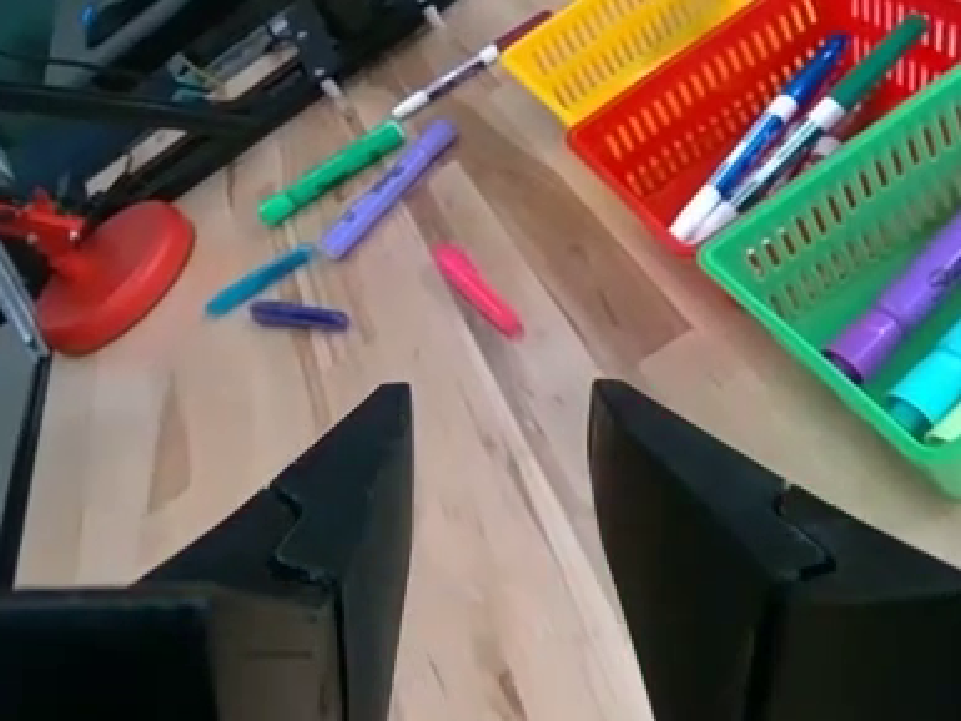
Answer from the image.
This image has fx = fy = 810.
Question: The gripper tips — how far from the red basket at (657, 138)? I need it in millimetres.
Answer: Around 316mm to the red basket at (657, 138).

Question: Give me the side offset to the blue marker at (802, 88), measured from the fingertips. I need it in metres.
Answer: From here, 0.162m right.

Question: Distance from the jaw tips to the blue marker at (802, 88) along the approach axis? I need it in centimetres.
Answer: It's 28.5cm.

